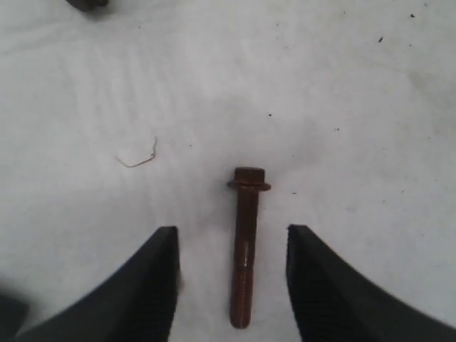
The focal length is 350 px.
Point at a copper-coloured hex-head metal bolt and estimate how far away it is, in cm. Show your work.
Position in the image: (247, 182)
Opposite edges: (249, 167), (249, 322)
Span in the image = 322 - 167 = 155 px
Physical span ~ 7.3 cm
Depth = focal length * physical span / span in the image = 350 * 7.3 / 155 = 16.5 cm
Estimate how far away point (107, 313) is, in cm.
6.9
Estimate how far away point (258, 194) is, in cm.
17.0
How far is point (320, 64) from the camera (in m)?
0.188
